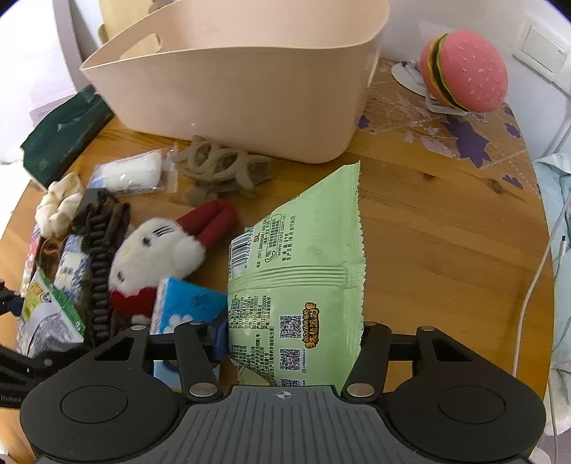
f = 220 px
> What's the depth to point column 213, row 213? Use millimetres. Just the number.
155
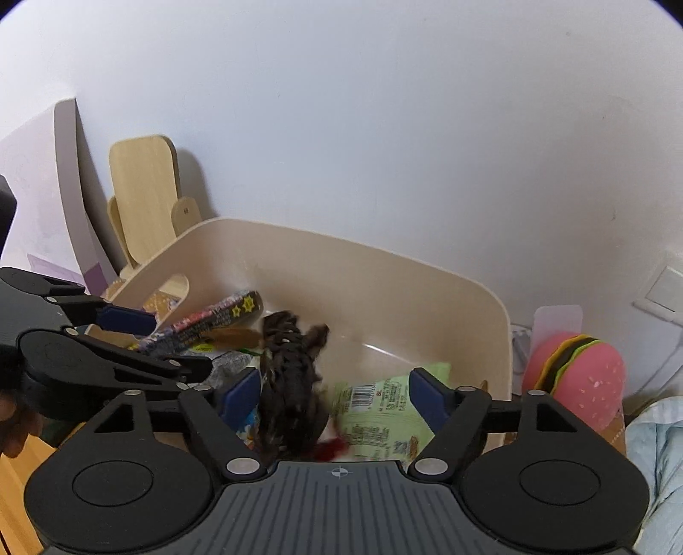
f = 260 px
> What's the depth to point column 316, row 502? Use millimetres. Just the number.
45
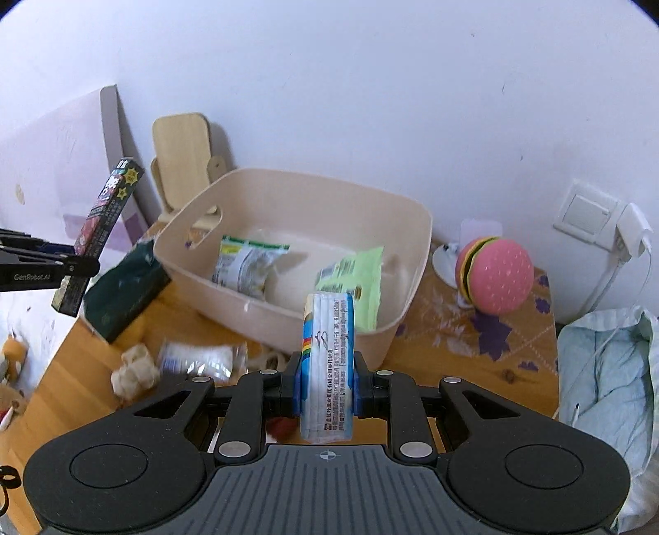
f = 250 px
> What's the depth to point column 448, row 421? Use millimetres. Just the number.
70
